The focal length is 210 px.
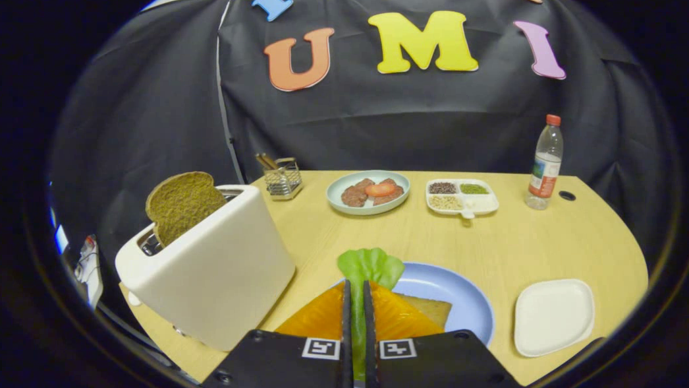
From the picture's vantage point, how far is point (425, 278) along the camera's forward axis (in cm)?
24.5

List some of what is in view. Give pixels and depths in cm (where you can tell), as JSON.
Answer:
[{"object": "plastic bottle", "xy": [545, 163], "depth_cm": 27.6}, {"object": "white square tray", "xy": [553, 315]}, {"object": "white toaster", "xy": [215, 272], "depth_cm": 16.4}, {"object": "wooden table", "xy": [531, 239], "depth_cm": 25.7}, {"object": "blue plate", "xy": [459, 295], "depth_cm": 20.3}, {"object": "wire holder", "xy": [283, 178]}]

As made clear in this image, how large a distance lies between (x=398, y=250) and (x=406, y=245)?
19mm

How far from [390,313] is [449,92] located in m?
0.748

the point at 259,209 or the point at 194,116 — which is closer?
the point at 259,209

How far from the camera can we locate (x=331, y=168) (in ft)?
2.867

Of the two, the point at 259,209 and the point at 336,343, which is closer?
the point at 336,343

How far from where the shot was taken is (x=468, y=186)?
0.471 m

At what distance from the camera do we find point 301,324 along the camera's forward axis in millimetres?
84

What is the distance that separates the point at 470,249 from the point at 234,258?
33.6cm

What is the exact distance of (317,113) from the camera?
774 mm

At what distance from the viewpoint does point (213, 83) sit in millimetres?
729

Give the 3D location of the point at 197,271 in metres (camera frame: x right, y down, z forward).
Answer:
(-0.137, 0.081, 0.145)

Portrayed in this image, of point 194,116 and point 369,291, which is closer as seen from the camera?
point 369,291

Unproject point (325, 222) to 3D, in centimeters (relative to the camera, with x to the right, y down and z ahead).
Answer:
(-4.3, 7.2, 46.1)

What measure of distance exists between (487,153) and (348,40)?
2.338 feet

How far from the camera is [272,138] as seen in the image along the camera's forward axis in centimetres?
87.8

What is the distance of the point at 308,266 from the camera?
33.4cm
